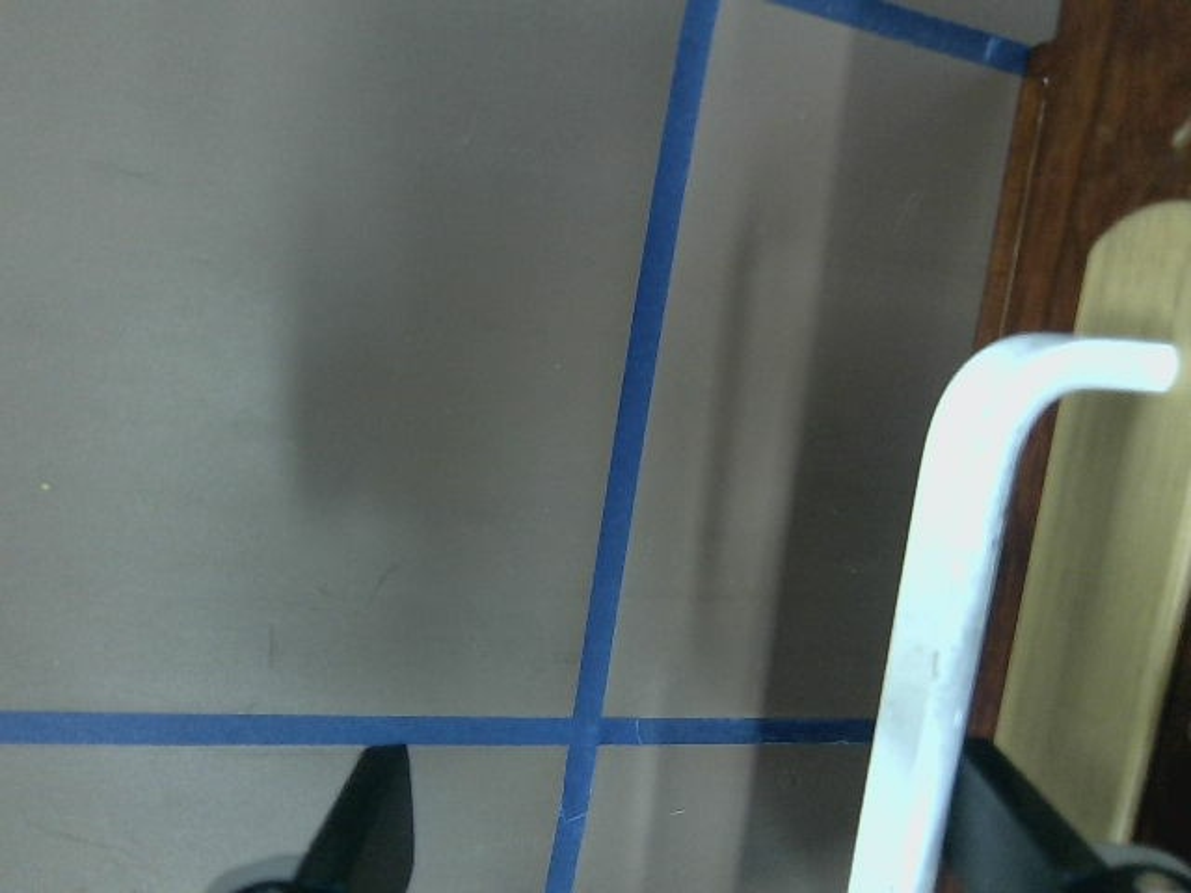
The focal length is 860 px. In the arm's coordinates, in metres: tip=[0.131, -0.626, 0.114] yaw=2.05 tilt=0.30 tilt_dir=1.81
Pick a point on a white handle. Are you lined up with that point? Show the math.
White handle: pixel (940, 614)
Spot straight below the gripper: (533, 567)
Error right in the picture ≈ 0.035 m
Error up in the picture ≈ 0.033 m (measured in the arm's xy plane; from this camera angle, the point appears below the landing spot)
Picture right, in the arm's axes = (cos(yaw), sin(yaw)) = (cos(2.05), sin(2.05)) = (-0.461, 0.887)
Picture up, in the arm's axes = (-sin(yaw), cos(yaw)) = (-0.887, -0.461)
Move = error right × picture right + error up × picture up = 0.035 × (-0.461, 0.887) + 0.033 × (-0.887, -0.461) = (-0.045, 0.016) m
Goal = tip + move = (0.131, -0.626) + (-0.045, 0.016) = (0.086, -0.610) m
Length of the move = √((-0.045)² + 0.016²) = 0.048 m
Lined up (within 0.02 m)? 0.048 ≥ 0.02, so no
